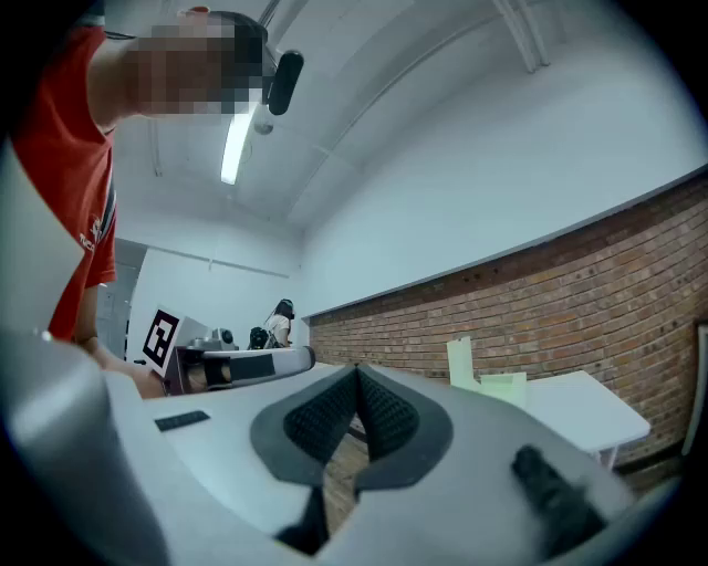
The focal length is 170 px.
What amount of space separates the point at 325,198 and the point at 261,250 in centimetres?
138.6

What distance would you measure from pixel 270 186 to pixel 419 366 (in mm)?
3012

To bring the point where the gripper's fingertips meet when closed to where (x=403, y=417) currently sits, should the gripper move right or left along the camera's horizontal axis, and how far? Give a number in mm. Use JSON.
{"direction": "right", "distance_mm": 29}

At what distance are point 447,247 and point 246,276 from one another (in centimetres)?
268.7

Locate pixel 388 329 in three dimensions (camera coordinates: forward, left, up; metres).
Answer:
(1.412, -0.292, -0.419)

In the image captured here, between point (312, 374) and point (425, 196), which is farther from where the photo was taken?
point (425, 196)

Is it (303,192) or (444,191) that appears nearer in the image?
(444,191)

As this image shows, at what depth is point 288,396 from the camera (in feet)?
0.209

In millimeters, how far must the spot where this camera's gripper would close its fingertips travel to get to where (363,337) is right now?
1614

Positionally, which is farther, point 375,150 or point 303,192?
point 303,192

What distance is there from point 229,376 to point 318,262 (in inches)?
94.11

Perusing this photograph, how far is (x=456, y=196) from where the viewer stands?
3.202 ft

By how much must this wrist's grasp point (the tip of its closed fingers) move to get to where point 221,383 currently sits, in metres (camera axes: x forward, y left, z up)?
(0.005, 0.112, -0.037)

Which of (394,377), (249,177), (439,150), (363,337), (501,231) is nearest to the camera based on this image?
(394,377)

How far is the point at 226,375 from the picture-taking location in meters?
0.114

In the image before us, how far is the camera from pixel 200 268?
1.929 meters

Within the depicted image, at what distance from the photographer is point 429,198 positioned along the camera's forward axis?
114.2 centimetres

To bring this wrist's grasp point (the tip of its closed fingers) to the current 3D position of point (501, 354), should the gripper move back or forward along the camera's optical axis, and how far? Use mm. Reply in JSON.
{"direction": "forward", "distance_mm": 619}

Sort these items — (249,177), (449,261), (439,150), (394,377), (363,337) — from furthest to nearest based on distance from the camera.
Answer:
(249,177)
(363,337)
(439,150)
(449,261)
(394,377)

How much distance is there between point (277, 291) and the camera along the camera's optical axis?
8.555 ft

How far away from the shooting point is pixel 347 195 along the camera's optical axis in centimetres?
213.0

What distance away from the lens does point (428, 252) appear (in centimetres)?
109.2

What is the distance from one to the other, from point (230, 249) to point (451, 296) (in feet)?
9.767

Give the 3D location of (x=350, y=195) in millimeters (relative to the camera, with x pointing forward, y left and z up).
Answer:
(2089, 72, 1170)

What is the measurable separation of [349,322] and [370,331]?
0.353 m

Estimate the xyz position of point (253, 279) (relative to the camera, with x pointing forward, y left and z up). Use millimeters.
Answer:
(2422, 1618, 49)

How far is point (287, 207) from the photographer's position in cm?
269.8
